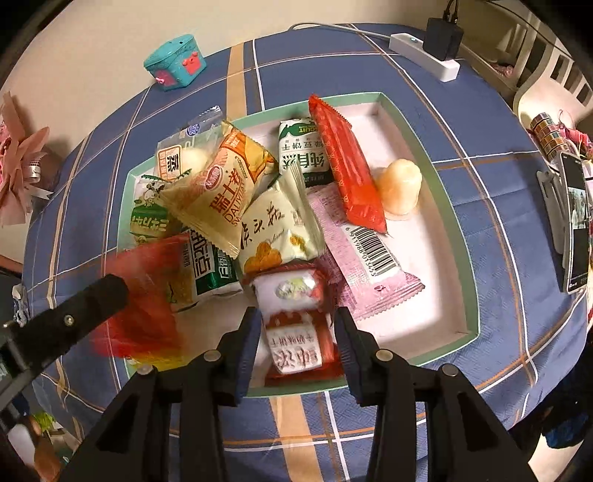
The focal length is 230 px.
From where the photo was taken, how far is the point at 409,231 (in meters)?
0.164

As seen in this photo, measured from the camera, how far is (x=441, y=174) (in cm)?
17.2

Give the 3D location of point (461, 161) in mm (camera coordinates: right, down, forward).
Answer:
(169, -96, 171)

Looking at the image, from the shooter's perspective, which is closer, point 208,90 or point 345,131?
point 345,131

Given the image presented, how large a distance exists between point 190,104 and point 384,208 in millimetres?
297

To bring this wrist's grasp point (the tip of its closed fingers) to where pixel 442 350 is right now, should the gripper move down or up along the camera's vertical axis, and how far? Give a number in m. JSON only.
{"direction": "down", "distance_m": 0.029}

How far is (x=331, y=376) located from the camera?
132 mm

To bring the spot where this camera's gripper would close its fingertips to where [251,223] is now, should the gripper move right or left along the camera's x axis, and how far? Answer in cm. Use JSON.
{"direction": "left", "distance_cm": 3.1}

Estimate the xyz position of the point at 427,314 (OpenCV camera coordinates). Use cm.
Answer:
(10.0, 4.5, 14.8)

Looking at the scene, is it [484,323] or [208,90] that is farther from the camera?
[208,90]

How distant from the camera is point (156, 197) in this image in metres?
0.149

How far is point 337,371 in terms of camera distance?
13.3 centimetres

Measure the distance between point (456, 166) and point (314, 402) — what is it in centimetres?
24.9

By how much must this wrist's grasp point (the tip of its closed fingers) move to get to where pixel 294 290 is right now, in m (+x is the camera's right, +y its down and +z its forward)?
(-0.002, -0.015, 0.009)

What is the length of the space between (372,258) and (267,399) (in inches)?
5.24

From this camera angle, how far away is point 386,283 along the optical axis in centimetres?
12.6

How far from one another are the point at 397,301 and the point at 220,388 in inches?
4.29

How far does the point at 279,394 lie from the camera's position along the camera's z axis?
0.126 m

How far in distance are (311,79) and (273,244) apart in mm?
232

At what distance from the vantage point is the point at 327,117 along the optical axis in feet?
0.496

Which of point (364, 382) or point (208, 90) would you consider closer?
point (364, 382)

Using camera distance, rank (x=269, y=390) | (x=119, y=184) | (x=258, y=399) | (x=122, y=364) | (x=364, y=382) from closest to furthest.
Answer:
(x=364, y=382)
(x=269, y=390)
(x=258, y=399)
(x=122, y=364)
(x=119, y=184)

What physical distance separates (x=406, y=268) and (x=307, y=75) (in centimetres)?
26.2

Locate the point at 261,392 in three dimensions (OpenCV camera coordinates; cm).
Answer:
(-2.3, 9.3, 13.3)

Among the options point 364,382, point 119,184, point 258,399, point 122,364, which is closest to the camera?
point 364,382

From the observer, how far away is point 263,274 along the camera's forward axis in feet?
0.475

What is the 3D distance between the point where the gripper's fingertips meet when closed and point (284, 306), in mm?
13
